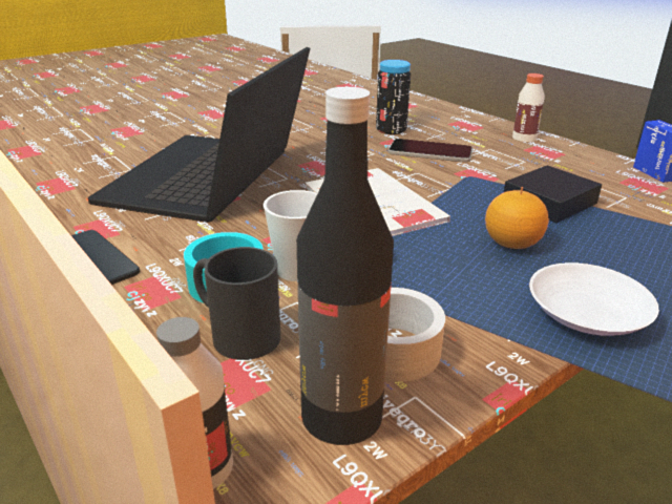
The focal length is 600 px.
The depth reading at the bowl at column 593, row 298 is 72 cm.
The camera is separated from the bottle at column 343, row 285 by 44 cm.
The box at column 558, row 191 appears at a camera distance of 91 cm.
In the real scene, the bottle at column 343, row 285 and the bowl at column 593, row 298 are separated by 41 cm, point to point.
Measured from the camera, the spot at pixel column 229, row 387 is 59 cm away.
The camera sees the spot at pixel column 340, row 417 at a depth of 51 cm.
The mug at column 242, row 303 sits 59 cm from the camera.
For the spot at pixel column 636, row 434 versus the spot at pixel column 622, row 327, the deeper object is the spot at pixel column 636, row 434.
